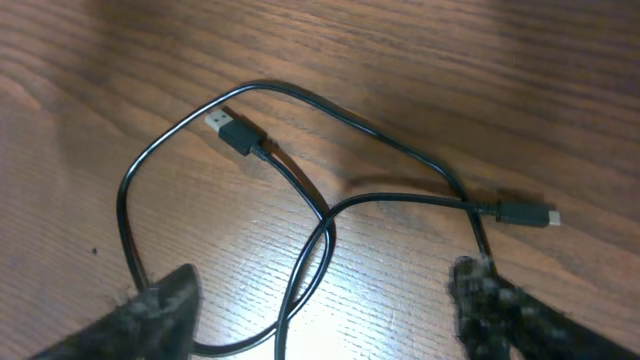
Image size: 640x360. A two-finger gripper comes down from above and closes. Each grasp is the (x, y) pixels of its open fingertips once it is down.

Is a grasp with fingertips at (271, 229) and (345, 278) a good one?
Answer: Yes

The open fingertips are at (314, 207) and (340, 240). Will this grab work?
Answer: Yes

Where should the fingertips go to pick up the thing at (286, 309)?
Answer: [[283, 245], [324, 273]]

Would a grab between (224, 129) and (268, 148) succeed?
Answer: No

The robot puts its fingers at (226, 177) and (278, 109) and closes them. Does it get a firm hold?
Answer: Yes

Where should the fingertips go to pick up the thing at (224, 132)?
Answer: [[236, 171], [270, 116]]

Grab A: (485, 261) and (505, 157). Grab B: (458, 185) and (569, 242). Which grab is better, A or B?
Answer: A

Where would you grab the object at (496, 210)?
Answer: [[504, 269], [518, 156]]

